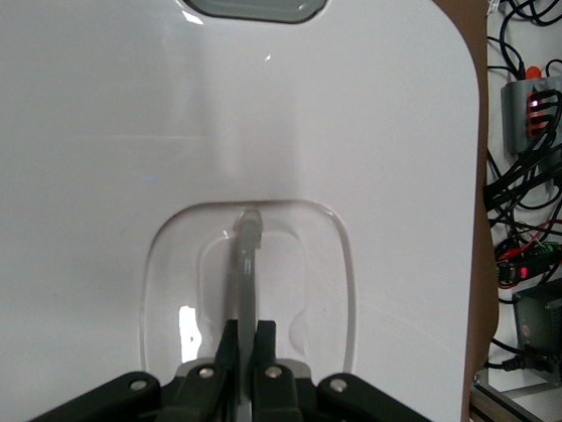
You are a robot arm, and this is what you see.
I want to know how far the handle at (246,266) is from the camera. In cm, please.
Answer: 14.9 cm.
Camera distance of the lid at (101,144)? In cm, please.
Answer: 15.3 cm.
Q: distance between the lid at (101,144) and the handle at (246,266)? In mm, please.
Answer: 75 mm.
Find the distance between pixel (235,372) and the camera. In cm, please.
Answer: 13.1 cm.
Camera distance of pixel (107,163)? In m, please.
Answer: 0.154 m.
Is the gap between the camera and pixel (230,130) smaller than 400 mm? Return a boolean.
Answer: True
